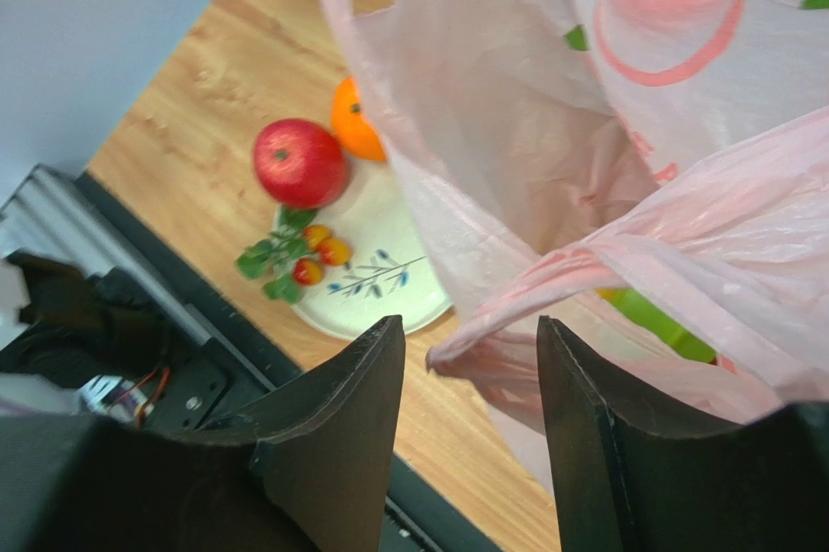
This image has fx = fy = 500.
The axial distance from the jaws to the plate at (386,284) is 18.0 cm.
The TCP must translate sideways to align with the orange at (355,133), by 9.1 cm to the left.
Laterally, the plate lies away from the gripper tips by 7.1 cm to the left.
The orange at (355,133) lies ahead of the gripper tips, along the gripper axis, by 25.6 cm.
